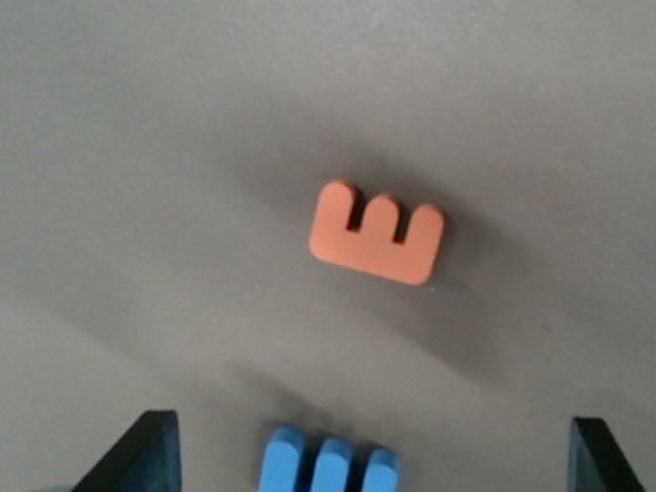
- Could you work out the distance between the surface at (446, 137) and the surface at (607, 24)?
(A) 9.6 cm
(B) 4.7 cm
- B
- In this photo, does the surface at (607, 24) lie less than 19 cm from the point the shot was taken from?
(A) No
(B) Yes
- B
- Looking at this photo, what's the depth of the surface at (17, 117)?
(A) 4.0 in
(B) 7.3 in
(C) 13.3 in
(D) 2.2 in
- B
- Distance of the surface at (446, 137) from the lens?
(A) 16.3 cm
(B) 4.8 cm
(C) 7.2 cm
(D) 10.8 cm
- A
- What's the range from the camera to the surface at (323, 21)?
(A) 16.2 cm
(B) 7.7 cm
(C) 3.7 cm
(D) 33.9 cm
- A
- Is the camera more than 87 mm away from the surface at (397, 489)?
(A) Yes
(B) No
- A
